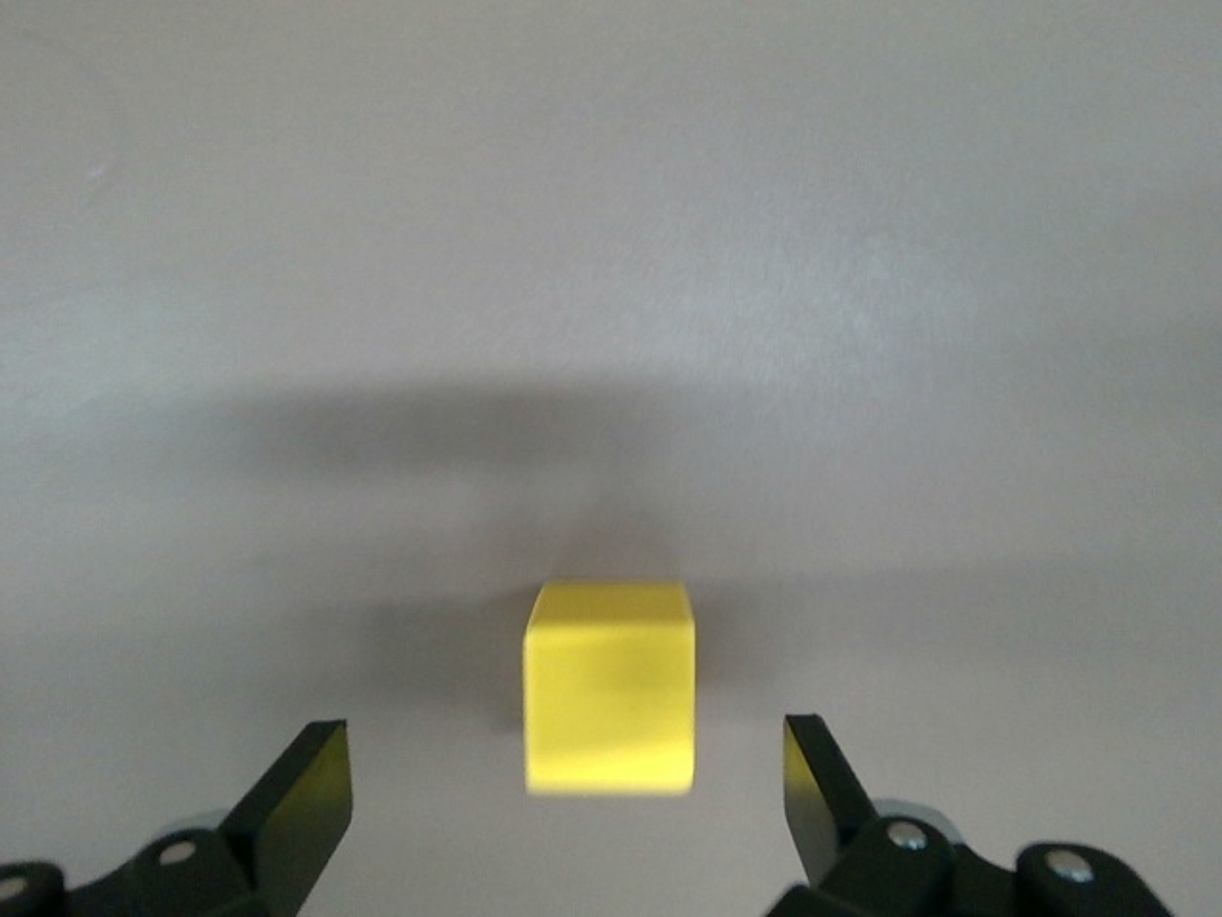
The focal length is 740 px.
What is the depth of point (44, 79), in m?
0.240
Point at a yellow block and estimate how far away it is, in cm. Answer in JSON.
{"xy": [608, 654], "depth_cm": 20.3}
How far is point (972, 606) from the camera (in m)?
0.257
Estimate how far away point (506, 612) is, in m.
0.259
